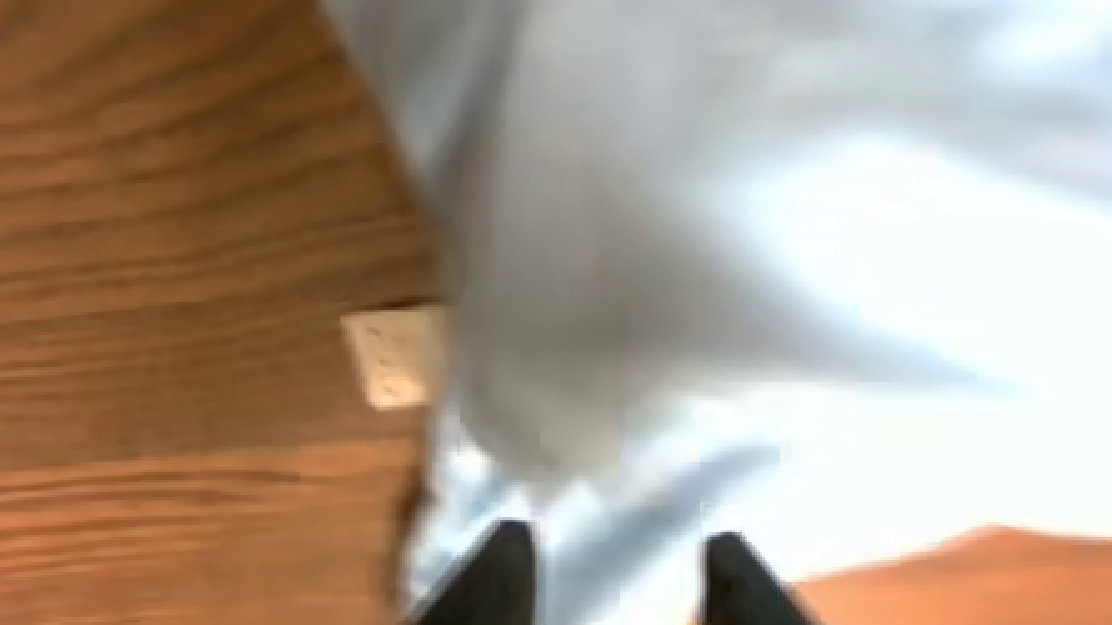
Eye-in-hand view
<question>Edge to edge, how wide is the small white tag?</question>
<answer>Something like 21 millimetres.</answer>
